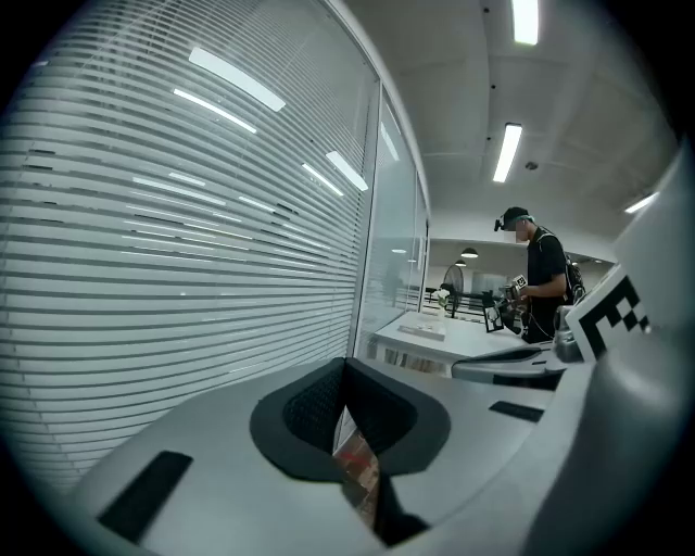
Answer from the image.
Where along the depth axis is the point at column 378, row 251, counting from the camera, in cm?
About 63.4 cm
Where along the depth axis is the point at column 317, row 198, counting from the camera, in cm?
About 32.9 cm
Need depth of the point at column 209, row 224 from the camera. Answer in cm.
About 16.6 cm
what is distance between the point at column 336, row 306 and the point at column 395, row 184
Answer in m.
About 0.676 m
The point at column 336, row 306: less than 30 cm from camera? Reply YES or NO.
NO
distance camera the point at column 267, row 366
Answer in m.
About 0.270 m
